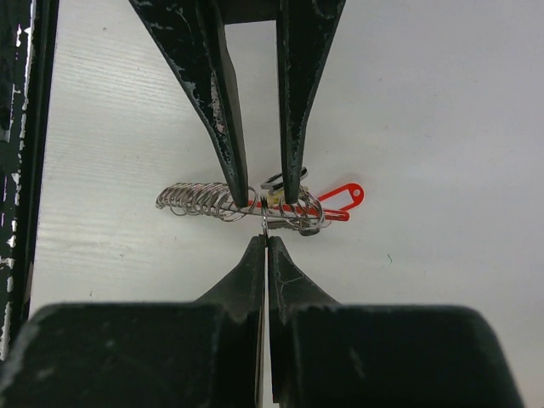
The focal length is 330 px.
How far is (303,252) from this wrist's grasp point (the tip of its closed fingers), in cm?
15.5

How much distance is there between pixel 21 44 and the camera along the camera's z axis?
243 millimetres

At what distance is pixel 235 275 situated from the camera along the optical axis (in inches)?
3.90

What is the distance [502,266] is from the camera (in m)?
0.34

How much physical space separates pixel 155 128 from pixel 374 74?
197 mm

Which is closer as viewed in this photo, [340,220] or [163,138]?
[163,138]

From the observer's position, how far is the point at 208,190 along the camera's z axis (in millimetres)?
264

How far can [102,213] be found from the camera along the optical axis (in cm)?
26.5

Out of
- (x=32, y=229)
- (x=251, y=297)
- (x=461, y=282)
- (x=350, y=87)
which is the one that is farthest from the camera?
(x=461, y=282)

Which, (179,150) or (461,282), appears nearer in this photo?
(179,150)

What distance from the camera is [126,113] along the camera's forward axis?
262mm

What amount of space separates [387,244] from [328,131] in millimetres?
120

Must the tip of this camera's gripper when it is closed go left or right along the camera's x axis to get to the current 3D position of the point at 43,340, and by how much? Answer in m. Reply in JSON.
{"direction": "left", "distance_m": 0.021}

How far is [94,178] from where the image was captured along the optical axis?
26.2 centimetres

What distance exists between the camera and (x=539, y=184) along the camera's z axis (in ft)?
1.12

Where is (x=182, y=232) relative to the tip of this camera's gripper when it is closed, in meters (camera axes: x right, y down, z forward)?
(-0.073, 0.006, 0.128)

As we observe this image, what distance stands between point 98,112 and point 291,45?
0.22 meters

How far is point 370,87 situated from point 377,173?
78mm

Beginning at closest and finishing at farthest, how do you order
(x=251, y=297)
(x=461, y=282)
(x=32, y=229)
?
(x=251, y=297)
(x=32, y=229)
(x=461, y=282)

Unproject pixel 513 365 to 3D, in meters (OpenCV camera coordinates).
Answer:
(0.262, 0.173, 0.356)

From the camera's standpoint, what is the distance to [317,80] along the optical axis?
0.10 m

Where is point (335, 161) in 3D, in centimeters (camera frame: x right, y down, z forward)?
(5.7, -3.9, 29.7)

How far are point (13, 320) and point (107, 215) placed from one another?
0.360 feet

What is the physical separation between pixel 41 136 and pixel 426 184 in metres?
0.33

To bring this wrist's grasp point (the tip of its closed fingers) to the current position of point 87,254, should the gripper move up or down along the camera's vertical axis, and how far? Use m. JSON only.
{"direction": "down", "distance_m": 0.023}

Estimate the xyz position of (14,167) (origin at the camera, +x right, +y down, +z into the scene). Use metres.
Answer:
(-0.196, -0.029, 0.249)

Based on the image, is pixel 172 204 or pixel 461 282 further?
pixel 461 282
